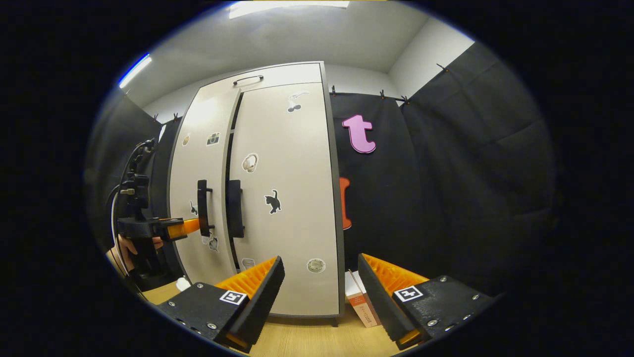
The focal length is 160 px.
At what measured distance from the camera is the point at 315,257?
1.075 feet

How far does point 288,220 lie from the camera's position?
338 mm

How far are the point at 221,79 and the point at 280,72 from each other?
0.28m

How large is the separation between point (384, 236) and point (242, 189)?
720 millimetres

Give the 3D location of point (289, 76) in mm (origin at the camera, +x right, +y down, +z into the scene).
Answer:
(-99, -411, 421)

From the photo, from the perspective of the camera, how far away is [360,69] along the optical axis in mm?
1528

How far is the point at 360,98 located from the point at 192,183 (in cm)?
107.9

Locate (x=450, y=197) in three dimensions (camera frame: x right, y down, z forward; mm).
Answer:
(651, 84, 568)

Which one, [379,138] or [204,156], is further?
[379,138]

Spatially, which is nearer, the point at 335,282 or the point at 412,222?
the point at 335,282

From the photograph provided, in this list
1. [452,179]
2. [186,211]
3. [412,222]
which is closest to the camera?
[186,211]

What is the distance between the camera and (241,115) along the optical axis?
0.39 m

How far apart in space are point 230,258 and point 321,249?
8.62 inches

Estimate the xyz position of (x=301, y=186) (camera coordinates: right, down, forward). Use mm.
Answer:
(-37, 9, 352)

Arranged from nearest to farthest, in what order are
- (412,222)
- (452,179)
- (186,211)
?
(186,211)
(452,179)
(412,222)

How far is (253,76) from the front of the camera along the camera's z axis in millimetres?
418

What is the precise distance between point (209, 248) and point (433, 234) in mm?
946

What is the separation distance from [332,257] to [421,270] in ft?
2.37

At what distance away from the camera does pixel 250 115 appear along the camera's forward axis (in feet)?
1.26

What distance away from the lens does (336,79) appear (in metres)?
1.47

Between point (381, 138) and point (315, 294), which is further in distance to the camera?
point (381, 138)

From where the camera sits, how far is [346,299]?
1.087 feet

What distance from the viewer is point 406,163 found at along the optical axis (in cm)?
81.1
